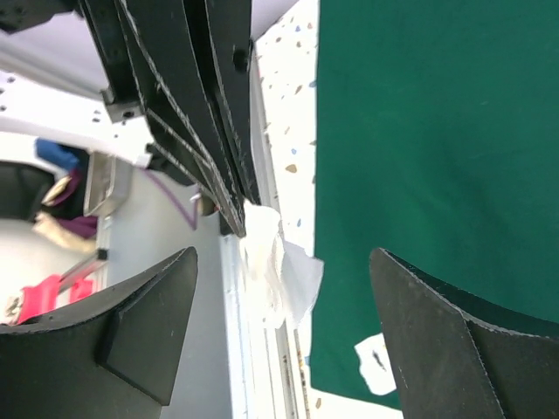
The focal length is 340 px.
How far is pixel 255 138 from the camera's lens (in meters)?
0.544

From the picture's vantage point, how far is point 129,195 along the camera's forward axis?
0.822m

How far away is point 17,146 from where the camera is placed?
6.510 ft

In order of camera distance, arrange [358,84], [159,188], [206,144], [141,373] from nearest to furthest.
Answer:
[141,373], [206,144], [358,84], [159,188]

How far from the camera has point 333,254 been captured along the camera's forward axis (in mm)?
392

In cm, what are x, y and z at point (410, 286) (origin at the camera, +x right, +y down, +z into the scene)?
(3.7, 2.1, 10.1)

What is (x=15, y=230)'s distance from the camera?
1.940 metres

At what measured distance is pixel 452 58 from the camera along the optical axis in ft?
1.139

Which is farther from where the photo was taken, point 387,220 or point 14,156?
point 14,156

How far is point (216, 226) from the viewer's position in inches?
21.91

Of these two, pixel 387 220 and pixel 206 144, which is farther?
pixel 387 220

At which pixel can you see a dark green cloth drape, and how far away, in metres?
(419,131), 0.354 metres

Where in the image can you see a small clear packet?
(376, 362)

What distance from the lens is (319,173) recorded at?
435 millimetres

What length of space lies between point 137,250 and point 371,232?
0.548m

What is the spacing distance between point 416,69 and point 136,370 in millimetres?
392

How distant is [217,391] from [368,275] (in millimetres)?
279

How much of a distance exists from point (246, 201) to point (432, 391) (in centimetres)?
11.0

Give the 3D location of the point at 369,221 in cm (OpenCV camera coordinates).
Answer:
(8.9, 0.7, 37.1)
